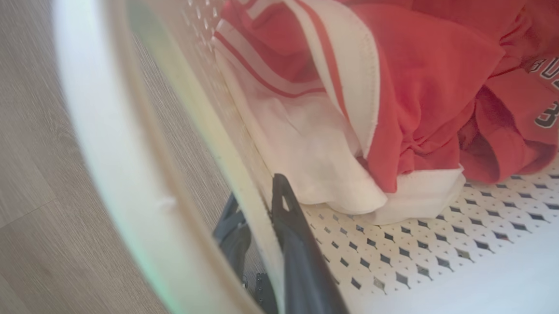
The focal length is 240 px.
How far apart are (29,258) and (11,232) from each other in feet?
0.186

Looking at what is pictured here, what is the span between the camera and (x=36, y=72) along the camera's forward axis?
33.8 cm

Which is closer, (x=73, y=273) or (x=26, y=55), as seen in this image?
(x=26, y=55)

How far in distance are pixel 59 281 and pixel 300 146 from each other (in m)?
0.540

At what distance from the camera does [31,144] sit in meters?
0.351

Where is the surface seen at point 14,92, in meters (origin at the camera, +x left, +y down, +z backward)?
(0.426, -0.104, -0.339)

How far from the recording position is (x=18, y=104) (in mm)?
341

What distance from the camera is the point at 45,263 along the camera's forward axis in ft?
1.281

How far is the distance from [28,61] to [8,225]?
11.25 inches

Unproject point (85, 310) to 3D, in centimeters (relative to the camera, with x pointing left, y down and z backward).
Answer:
(36.2, 28.8, -41.4)

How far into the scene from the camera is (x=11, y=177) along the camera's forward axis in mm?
358

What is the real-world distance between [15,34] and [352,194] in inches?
21.52

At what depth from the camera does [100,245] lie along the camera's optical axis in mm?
393

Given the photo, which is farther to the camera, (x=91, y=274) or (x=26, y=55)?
(x=91, y=274)

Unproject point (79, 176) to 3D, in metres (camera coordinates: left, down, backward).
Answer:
(0.331, 0.032, -0.368)

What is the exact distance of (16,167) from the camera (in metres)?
0.355

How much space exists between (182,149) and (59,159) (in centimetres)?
20.0

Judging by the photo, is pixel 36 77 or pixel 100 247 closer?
pixel 36 77

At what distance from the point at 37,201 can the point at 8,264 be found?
5.76 inches

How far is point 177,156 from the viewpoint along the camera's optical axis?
383mm

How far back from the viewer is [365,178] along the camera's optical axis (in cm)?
12.6
